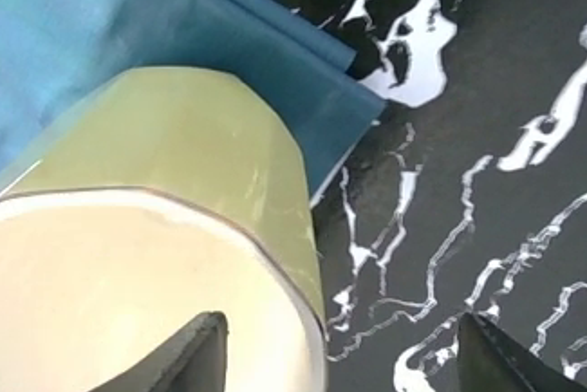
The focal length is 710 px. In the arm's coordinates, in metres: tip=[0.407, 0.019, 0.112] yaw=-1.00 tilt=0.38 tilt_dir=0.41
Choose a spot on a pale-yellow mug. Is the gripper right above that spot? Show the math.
Pale-yellow mug: at (154, 210)
Going straight down, the gripper lands at: (324, 151)
Error right in the image ≈ -0.033 m
Error up in the image ≈ 0.033 m (as if seen from straight overhead; perspective puts the point's pixel below the landing spot)
Image right, in the arm's axes = (cos(yaw), sin(yaw)) = (cos(-1.00), sin(-1.00)) = (0.540, -0.841)
Image up, in the arm's axes = (-sin(yaw), cos(yaw)) = (0.841, 0.540)
Move = error right * image right + error up * image up = -0.033 * (0.540, -0.841) + 0.033 * (0.841, 0.540) = (0.010, 0.046) m
Target = tip + move = (0.407, 0.019) + (0.010, 0.046) = (0.417, 0.065) m
Distance to move = sqrt(0.010^2 + 0.046^2) = 0.047 m
Lined up (within 0.02 m)? 0.047 >= 0.02, so no
